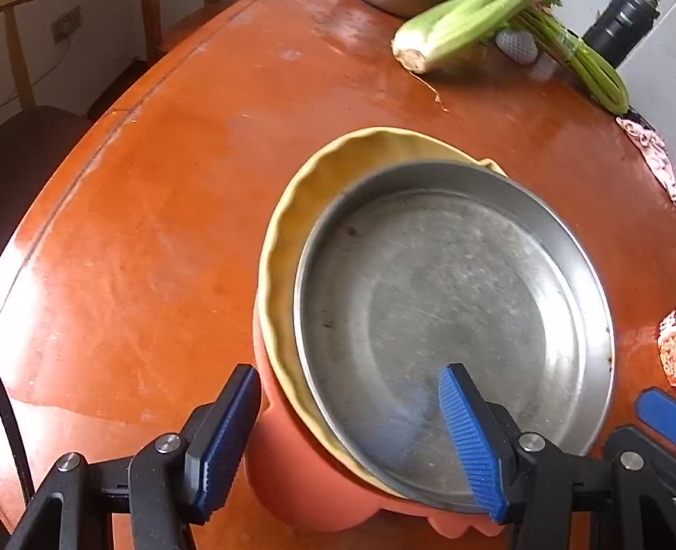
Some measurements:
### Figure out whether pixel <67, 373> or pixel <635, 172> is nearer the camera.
Pixel <67, 373>

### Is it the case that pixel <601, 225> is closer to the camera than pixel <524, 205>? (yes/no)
No

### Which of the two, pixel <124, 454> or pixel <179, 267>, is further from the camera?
Pixel <179, 267>

